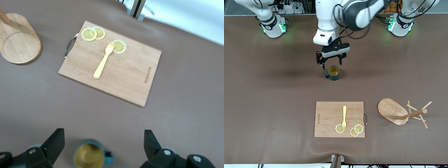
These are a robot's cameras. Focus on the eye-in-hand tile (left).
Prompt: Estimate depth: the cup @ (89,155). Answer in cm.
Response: Looks like 42.5 cm.

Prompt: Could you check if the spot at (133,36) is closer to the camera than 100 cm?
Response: Yes.

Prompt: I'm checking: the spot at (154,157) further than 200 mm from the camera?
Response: No.

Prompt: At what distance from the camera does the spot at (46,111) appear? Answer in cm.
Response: Depth: 45.4 cm.

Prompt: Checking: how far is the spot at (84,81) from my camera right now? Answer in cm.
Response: Its depth is about 47.9 cm.

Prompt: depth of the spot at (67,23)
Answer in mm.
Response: Maybe 545 mm.

